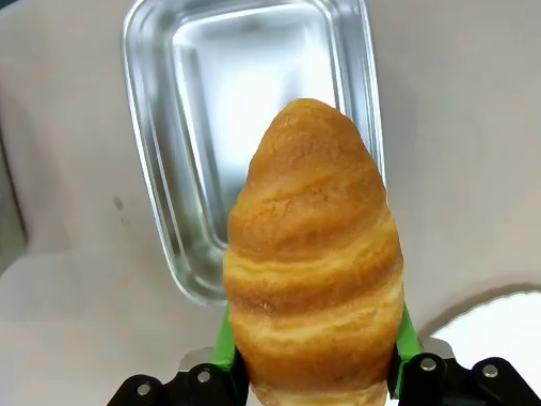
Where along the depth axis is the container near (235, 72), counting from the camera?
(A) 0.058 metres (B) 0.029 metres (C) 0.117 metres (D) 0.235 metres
(D) 0.235 metres
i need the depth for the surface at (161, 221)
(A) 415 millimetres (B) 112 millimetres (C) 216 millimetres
(C) 216 millimetres
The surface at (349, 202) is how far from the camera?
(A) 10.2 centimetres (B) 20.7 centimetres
(A) 10.2 centimetres
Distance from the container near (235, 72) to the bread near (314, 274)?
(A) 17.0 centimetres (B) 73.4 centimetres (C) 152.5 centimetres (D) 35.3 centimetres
(A) 17.0 centimetres
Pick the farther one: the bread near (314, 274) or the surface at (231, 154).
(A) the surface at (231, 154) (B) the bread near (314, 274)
(A) the surface at (231, 154)
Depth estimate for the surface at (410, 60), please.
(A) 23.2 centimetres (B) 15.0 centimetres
(A) 23.2 centimetres
